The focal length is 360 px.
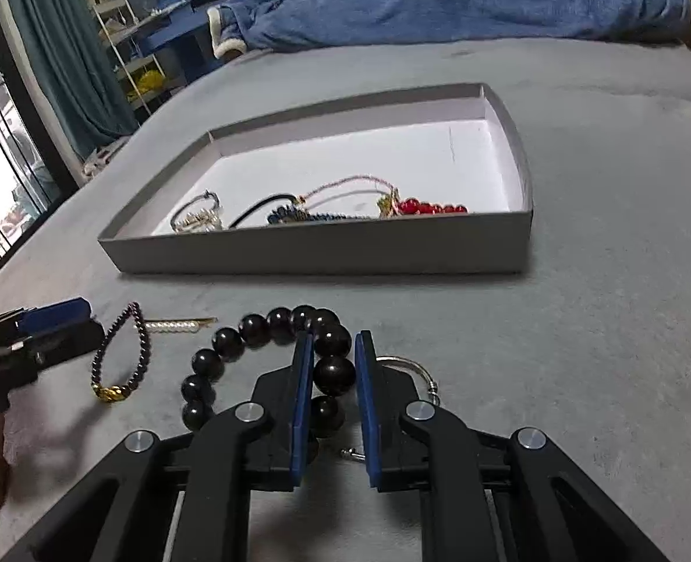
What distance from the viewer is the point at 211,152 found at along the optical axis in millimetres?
358

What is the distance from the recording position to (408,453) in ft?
0.23

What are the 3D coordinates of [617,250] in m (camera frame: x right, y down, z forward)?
(0.147, -0.013, 0.152)

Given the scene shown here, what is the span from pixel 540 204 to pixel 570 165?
0.06 metres

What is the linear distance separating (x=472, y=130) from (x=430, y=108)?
4.5cm

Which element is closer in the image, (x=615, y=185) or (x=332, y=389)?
(x=332, y=389)

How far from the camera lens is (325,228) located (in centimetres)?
16.8

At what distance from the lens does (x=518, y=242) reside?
0.15 metres

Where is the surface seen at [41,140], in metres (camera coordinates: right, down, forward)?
(-1.776, -0.790, 1.405)

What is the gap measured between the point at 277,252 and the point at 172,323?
3.10 inches

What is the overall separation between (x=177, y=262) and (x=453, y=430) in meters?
0.21

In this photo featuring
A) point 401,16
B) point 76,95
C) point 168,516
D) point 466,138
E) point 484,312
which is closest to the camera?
point 168,516

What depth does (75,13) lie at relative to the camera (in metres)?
1.14

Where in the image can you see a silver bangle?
[408,365]

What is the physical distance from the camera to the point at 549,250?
0.17m

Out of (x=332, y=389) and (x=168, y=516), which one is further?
(x=332, y=389)

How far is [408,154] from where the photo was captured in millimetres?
267

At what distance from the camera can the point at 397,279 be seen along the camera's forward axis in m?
0.18
